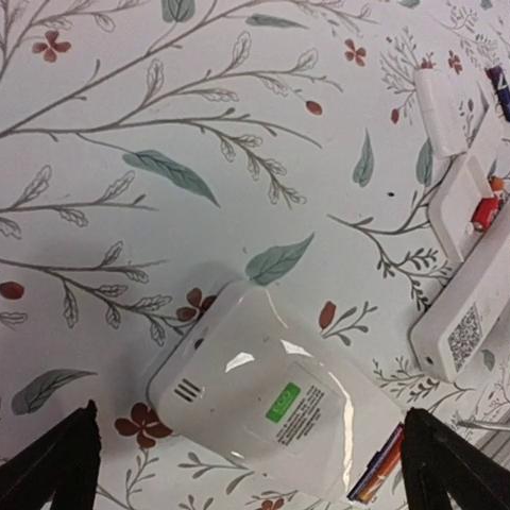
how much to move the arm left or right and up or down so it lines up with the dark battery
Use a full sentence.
The planar move that aligns the end effector with the dark battery is 17.8 centimetres right and 11.7 centimetres up.

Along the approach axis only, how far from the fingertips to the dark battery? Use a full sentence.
The gripper's remaining advance to be level with the dark battery is 17.7 centimetres.

